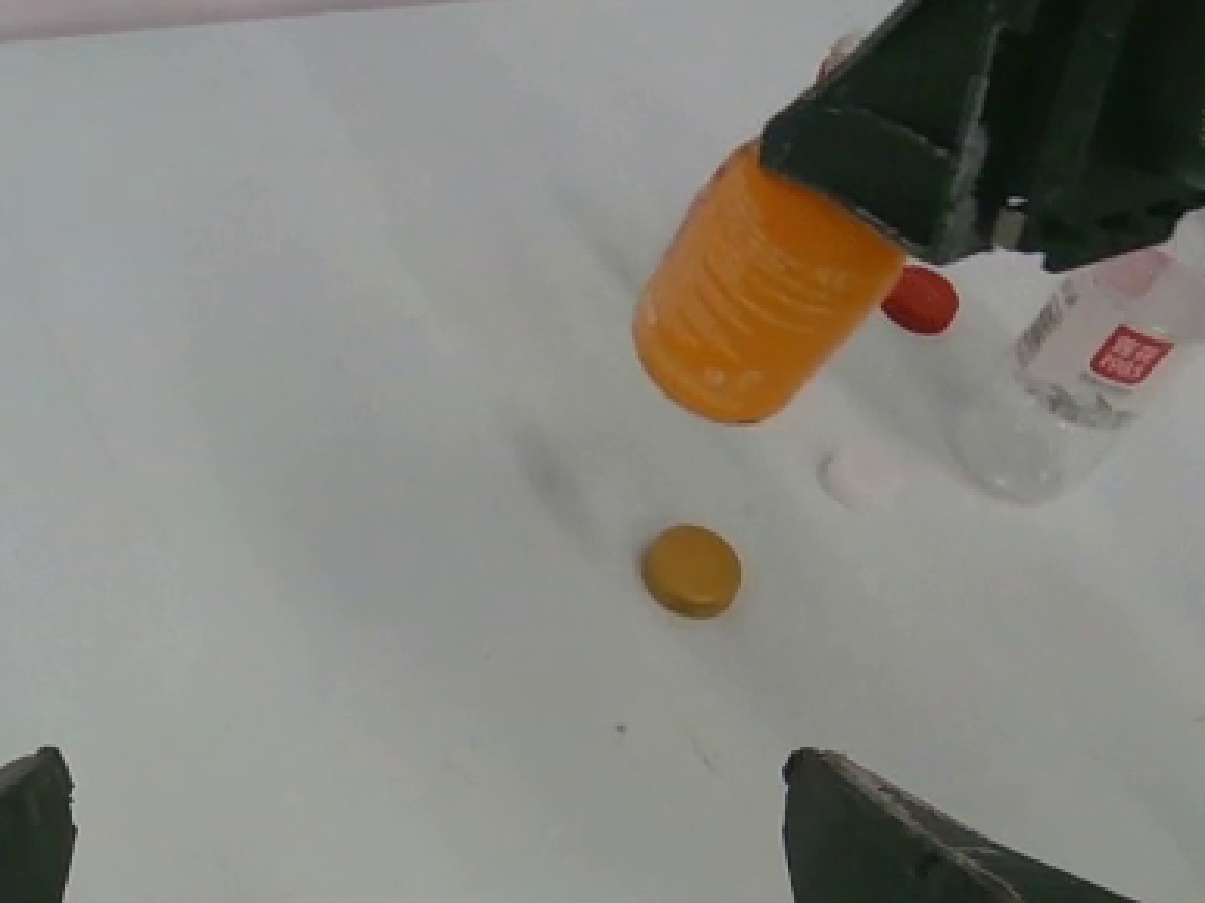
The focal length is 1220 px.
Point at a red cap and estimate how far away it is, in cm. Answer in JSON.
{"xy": [923, 303], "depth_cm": 62.6}
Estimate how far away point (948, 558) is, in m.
0.54
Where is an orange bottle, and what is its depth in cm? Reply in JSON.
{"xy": [773, 272], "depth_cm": 35.9}
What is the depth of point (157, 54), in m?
0.63
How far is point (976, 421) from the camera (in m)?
0.57
